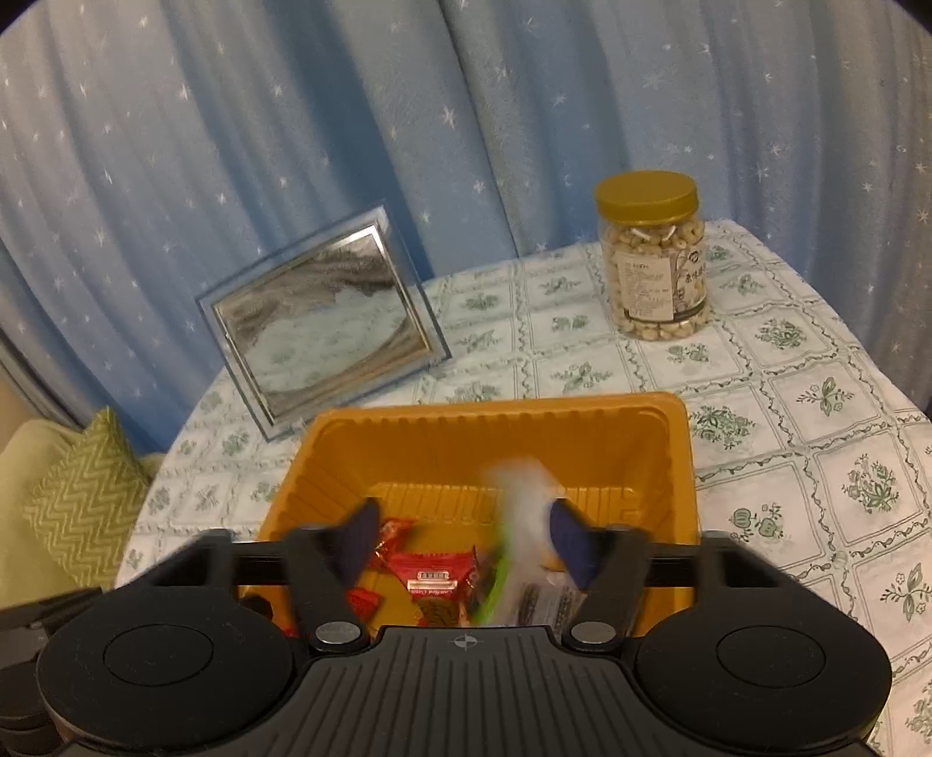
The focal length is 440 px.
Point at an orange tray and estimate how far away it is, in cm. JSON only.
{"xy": [619, 453], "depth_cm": 26.6}
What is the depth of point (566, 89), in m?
0.479
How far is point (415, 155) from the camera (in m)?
0.493
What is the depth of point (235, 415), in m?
0.512
